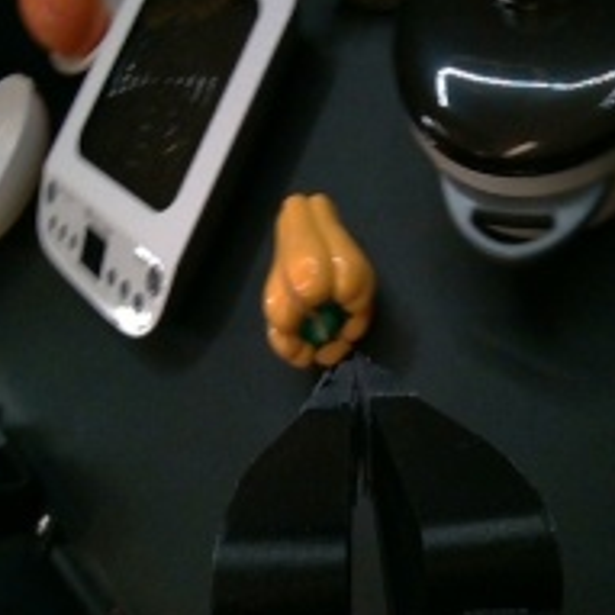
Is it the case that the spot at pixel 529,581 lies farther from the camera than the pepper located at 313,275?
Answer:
No
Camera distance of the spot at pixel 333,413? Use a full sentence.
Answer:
From the lens, the spot at pixel 333,413 is about 10.8 centimeters away.
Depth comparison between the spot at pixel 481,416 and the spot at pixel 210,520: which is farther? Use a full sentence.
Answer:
Given the spot at pixel 481,416 and the spot at pixel 210,520, the farther one from the lens is the spot at pixel 210,520.
